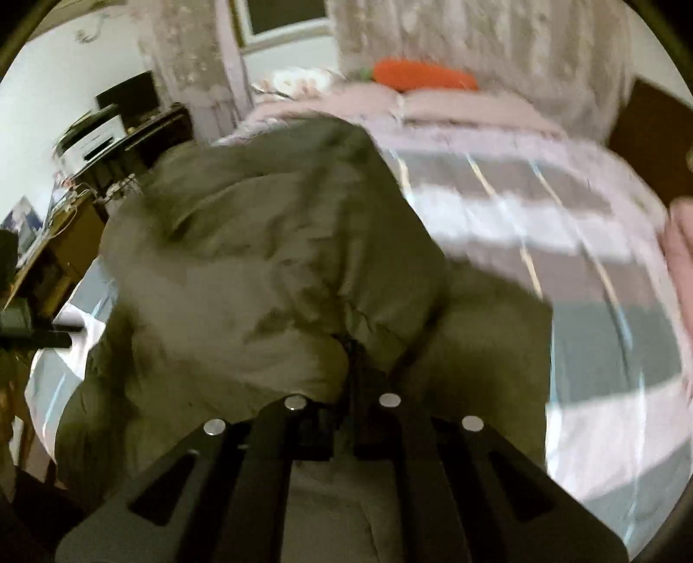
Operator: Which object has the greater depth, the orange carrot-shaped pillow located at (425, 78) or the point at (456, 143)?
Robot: I think the orange carrot-shaped pillow located at (425, 78).
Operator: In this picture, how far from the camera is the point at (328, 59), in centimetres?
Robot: Roughly 100.4 centimetres from the viewpoint.
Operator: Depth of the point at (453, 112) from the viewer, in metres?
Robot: It's roughly 0.754 metres from the lens.
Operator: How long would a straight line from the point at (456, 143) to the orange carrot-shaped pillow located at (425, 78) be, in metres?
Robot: It comes to 0.581 metres.
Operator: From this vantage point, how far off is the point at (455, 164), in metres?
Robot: Approximately 0.530 metres.
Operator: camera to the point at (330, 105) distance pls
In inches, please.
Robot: Roughly 35.2 inches.
